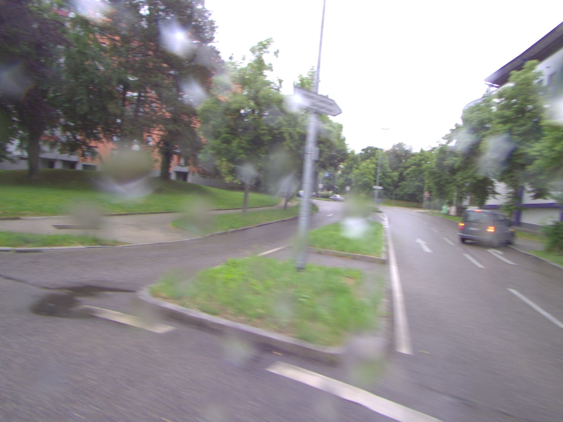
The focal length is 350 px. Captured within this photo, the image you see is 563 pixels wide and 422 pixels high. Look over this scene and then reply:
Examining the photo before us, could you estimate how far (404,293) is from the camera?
671cm

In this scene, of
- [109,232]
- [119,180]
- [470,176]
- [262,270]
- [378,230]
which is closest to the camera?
[262,270]

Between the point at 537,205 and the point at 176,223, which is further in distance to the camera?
the point at 537,205

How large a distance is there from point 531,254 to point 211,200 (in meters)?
24.0

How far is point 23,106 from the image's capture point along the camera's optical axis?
67.4 feet

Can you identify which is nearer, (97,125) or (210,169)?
(97,125)

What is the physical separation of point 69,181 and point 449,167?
120 ft

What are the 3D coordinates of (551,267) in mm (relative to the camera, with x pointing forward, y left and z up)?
(12647, -10412, -2086)

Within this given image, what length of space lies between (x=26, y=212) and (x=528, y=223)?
4012cm

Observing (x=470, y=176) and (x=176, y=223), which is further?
(x=470, y=176)

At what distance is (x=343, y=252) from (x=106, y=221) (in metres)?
9.74

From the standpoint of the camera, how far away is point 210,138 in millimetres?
19402

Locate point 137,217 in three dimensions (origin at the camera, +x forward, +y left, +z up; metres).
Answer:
(17.01, 6.81, -0.29)

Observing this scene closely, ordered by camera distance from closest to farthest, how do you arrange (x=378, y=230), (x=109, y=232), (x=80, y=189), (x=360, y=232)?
(x=109, y=232) < (x=360, y=232) < (x=378, y=230) < (x=80, y=189)

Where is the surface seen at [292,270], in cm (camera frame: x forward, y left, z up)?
(678, -23, -112)

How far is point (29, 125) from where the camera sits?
2507 centimetres

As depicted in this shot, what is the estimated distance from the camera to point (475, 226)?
1688cm

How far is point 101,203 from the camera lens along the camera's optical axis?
60.5 ft

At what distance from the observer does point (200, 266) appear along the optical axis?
8.05 metres

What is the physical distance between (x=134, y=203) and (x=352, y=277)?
1786 centimetres

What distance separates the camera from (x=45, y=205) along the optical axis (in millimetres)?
14688

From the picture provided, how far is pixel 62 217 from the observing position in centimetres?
1422

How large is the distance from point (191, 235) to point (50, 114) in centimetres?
1378
